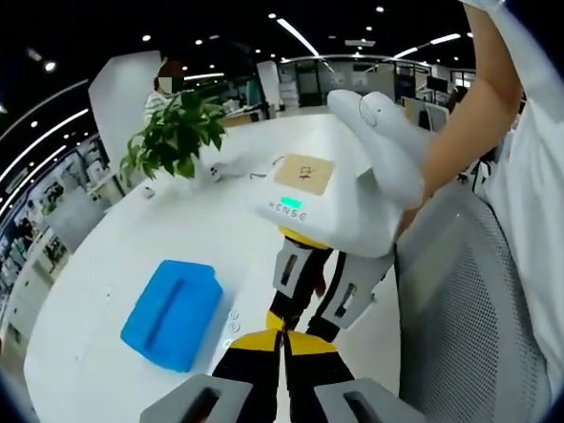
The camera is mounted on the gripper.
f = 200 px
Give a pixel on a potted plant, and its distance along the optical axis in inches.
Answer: column 174, row 136, 18.4 in
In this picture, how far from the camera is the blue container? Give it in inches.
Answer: 10.6 in.
